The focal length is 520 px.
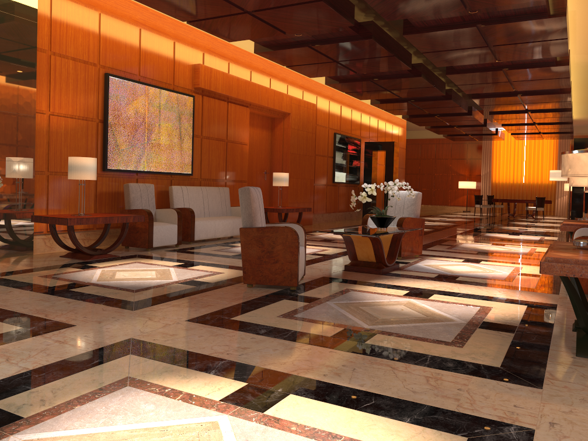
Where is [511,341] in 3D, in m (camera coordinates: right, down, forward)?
(1.42, 0.79, 3.42)

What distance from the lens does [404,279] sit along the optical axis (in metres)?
5.68

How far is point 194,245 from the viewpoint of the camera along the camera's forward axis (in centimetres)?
834

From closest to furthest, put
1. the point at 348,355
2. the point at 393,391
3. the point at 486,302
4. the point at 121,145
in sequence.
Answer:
1. the point at 393,391
2. the point at 348,355
3. the point at 486,302
4. the point at 121,145

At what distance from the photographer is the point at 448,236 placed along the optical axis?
1136cm

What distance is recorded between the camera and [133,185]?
7668 mm

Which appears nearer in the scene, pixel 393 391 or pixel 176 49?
pixel 393 391

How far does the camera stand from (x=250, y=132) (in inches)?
462

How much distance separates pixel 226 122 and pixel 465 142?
61.9 ft

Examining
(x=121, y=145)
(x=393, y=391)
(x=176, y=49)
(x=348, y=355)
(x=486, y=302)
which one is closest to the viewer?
(x=393, y=391)

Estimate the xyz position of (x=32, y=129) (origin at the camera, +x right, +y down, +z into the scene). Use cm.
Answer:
(-335, -116, 659)

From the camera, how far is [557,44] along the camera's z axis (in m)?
7.83

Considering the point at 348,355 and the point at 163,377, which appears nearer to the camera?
the point at 163,377

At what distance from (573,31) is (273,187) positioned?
711 cm

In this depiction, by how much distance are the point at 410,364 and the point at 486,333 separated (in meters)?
0.96

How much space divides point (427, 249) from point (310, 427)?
6.86 meters

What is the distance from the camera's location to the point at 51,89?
6.84m

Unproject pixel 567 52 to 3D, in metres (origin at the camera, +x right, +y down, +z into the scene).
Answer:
(4.43, -2.72, 8.29)

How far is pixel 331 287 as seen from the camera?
5.13 meters

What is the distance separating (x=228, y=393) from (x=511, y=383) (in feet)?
4.72

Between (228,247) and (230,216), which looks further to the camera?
(230,216)

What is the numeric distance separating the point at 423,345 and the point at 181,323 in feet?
5.37

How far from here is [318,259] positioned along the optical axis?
7114 mm
